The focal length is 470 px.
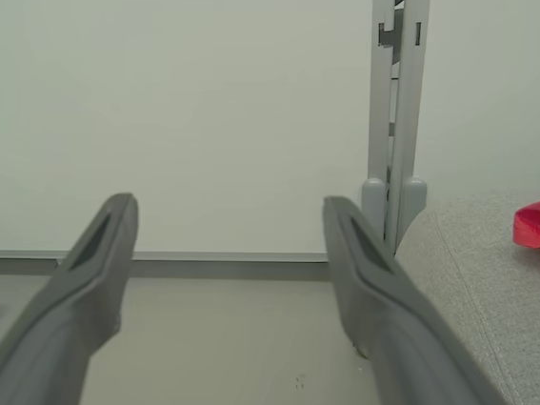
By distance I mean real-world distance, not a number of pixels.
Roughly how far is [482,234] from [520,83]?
0.403 metres

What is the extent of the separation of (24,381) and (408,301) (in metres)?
0.062

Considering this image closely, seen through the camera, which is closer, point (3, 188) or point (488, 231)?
point (488, 231)

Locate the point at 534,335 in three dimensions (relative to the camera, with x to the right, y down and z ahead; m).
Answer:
(0.187, 0.094, 0.362)

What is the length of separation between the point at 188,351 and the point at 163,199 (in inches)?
11.22

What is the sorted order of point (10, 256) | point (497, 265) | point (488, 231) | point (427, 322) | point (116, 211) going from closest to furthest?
point (427, 322) < point (116, 211) < point (497, 265) < point (488, 231) < point (10, 256)

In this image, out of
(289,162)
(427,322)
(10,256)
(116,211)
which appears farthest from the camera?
(10,256)

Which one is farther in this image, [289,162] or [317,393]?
[289,162]

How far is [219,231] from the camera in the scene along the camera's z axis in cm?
93.1

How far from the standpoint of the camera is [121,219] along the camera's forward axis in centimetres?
9.9

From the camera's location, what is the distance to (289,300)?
36.86 inches

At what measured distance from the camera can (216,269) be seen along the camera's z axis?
3.388 ft

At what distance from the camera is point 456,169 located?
0.840 metres

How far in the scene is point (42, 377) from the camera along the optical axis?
67 millimetres

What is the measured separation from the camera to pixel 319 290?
3.140 feet

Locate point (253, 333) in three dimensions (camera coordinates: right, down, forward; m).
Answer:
(-0.031, 0.234, 0.861)

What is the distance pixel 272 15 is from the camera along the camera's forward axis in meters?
0.743

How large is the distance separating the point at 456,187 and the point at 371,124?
185 millimetres

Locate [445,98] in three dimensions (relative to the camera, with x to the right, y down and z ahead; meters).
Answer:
(0.282, -0.170, 0.786)

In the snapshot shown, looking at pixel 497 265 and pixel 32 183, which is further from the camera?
pixel 32 183

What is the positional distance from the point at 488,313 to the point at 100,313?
379 mm

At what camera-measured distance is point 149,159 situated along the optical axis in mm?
869

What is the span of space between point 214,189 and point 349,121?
276 millimetres
